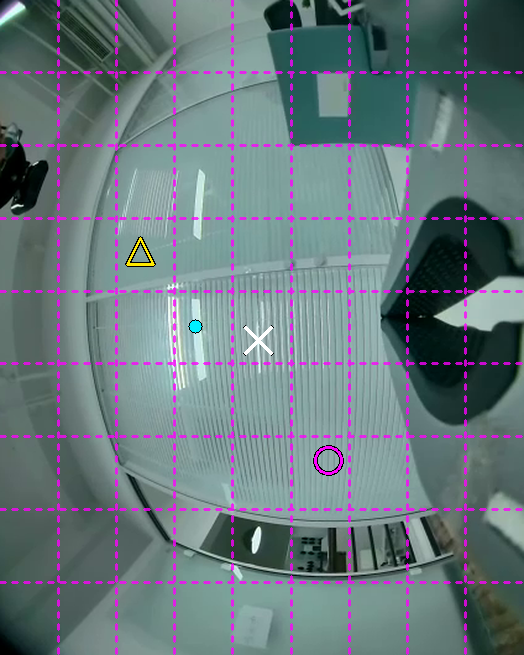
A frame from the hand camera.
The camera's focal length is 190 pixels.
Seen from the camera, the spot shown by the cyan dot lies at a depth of 0.695 m.
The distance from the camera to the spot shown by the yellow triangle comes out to 0.771 m.
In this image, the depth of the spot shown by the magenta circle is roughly 0.567 m.
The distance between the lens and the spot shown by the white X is 0.619 m.
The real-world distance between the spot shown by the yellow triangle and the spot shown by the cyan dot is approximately 0.482 m.
